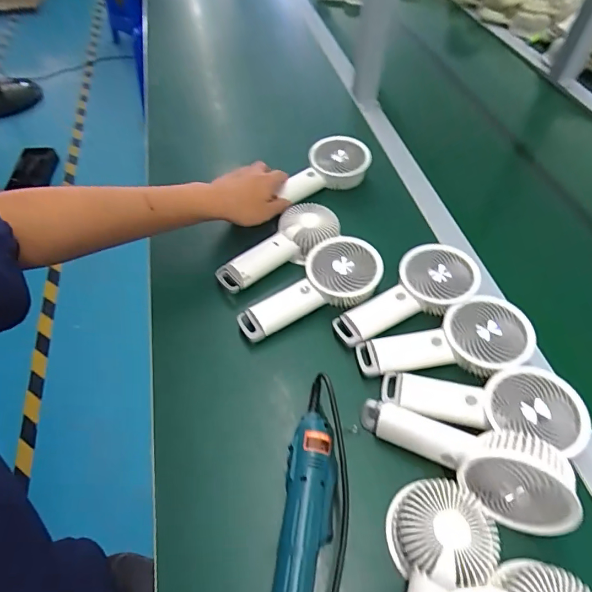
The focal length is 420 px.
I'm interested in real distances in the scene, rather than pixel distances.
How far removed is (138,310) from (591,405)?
54.80 inches

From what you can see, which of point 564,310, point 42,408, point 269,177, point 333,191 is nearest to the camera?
point 269,177

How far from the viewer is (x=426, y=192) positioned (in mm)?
1030

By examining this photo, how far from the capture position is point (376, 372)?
0.458 metres

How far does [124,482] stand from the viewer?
3.541 feet

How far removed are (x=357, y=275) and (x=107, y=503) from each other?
95.5 centimetres

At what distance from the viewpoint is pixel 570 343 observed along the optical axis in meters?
1.323

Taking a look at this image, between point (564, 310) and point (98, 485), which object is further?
point (564, 310)

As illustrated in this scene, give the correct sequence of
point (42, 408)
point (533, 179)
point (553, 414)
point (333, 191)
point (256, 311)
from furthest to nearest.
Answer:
point (42, 408) → point (533, 179) → point (333, 191) → point (256, 311) → point (553, 414)

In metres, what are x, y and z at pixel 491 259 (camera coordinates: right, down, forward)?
(0.560, -0.103, 1.217)

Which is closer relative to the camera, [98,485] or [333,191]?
[333,191]

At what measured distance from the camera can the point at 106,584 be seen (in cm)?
42.1

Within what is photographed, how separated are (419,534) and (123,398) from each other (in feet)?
3.137

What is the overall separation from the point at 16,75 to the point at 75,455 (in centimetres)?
178.5

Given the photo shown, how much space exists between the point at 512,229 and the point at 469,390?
85.4 cm

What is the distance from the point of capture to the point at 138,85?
2.069 m

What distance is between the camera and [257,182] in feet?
1.745

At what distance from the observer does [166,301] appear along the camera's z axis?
24.06 inches

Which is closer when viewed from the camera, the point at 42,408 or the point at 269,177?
the point at 269,177

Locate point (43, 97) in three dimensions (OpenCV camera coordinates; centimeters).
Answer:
(-112.0, -88.3, 188.5)

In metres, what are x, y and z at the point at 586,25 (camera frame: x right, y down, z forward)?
(0.556, -0.517, 0.811)

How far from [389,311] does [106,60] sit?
2.364 meters

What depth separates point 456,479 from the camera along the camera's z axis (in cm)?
37.3
